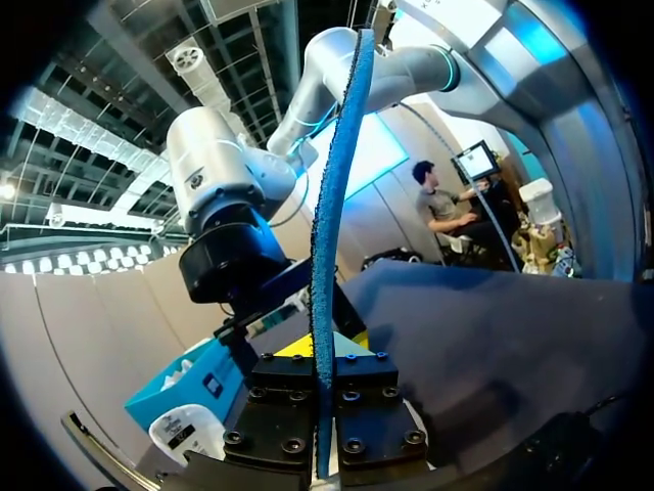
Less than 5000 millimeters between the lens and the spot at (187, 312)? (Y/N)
Y.

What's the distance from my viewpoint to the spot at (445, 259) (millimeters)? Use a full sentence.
Looking through the camera, the spot at (445, 259) is about 1851 millimeters away.

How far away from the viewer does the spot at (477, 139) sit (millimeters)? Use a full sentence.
The spot at (477, 139) is at a depth of 1977 millimeters.

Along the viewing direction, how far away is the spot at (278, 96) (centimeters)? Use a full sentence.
The spot at (278, 96) sits 445.3 centimeters from the camera.

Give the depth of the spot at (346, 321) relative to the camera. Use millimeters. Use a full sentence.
The distance from the camera to the spot at (346, 321) is 171 millimeters.

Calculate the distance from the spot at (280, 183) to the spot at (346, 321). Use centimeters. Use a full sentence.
The spot at (280, 183) and the spot at (346, 321) sit about 22.8 centimeters from each other.

